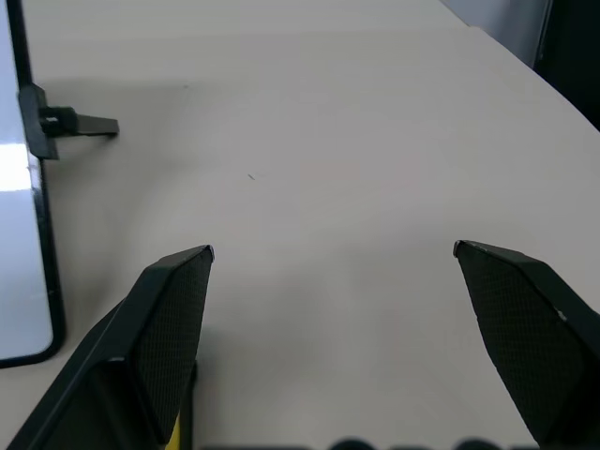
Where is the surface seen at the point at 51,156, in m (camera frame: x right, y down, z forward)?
(-0.110, -0.031, 0.164)

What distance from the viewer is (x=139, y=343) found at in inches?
2.37

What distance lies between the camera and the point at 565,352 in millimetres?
62

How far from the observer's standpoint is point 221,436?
0.144 meters

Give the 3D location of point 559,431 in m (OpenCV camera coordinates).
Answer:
(0.047, 0.037, 0.065)

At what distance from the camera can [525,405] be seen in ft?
0.240

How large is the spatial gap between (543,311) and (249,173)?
194 millimetres

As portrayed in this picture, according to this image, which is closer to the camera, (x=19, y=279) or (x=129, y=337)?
(x=129, y=337)

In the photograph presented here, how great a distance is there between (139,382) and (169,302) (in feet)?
0.050

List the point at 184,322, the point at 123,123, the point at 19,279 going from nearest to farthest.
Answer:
the point at 184,322
the point at 19,279
the point at 123,123

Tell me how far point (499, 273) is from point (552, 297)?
0.015 meters

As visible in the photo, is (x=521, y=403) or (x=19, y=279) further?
(x=19, y=279)

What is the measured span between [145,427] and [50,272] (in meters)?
0.128

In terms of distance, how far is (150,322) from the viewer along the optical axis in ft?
0.209

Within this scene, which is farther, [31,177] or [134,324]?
[31,177]

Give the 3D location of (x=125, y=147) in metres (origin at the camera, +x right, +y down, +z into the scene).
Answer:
(-0.111, -0.050, 0.239)

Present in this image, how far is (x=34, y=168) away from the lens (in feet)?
0.541

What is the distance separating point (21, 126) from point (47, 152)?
0.020 m

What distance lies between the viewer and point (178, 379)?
0.076 meters

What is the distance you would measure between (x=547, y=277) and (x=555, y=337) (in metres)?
0.012

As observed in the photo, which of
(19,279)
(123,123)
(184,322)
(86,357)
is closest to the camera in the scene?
(86,357)

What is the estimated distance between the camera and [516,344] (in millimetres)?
75

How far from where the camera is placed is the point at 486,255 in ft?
0.288
